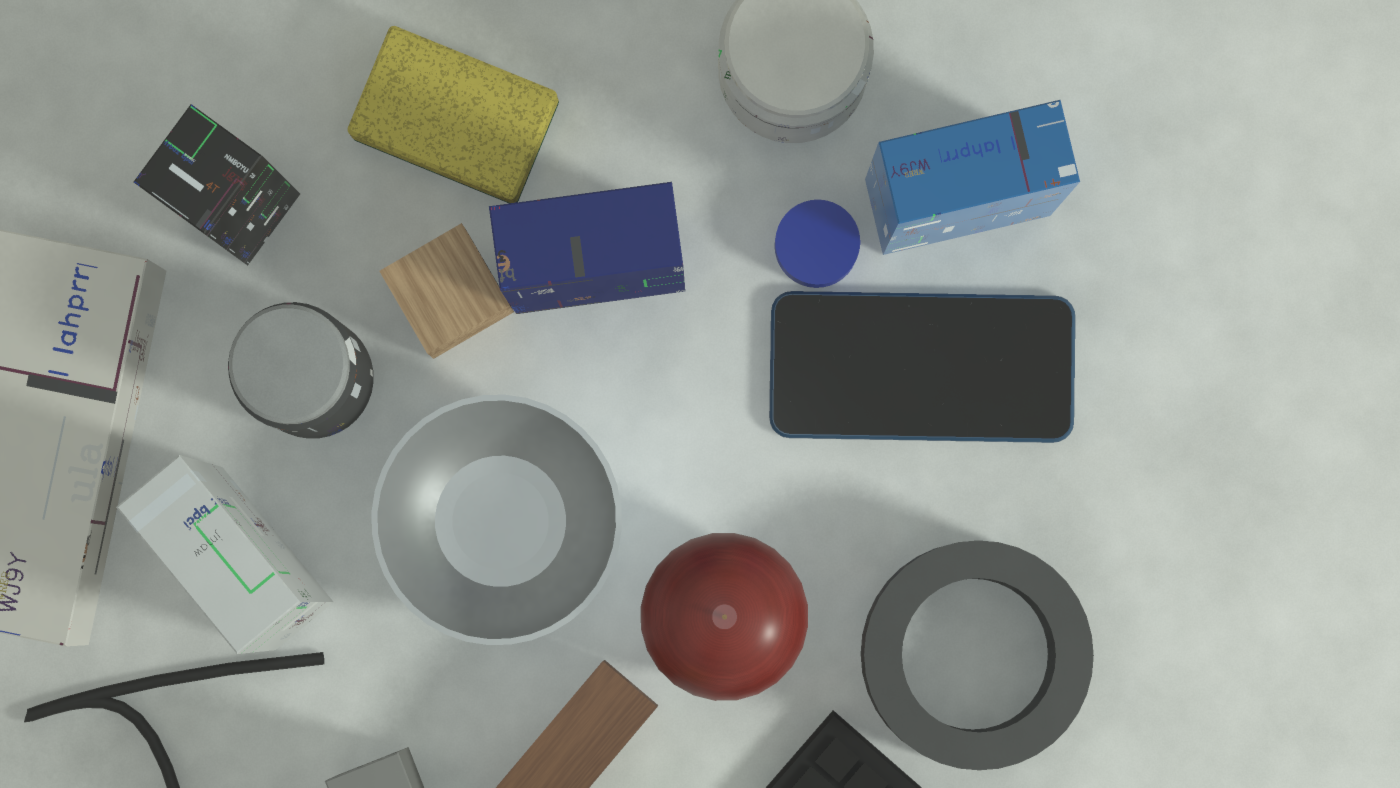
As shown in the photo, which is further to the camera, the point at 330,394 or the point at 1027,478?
the point at 1027,478

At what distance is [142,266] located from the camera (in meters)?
1.97

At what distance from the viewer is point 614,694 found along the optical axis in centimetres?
198.7

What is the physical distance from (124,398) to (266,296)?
9.9 centimetres

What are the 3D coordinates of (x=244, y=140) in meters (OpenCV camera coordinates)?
(-0.232, -0.129, 2.044)

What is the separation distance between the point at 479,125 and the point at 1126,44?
0.33 meters

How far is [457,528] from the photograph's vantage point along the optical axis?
6.658ft

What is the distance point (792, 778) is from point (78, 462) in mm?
388

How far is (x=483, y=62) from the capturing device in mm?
2017

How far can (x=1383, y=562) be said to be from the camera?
2031 millimetres

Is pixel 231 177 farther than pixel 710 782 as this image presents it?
No

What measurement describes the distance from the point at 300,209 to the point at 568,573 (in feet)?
0.76

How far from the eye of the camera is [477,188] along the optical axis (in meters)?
2.03

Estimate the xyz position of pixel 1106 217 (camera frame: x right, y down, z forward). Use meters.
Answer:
(0.207, -0.090, 2.041)

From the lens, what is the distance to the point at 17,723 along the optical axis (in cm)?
202.9

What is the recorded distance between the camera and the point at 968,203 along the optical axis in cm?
187.3
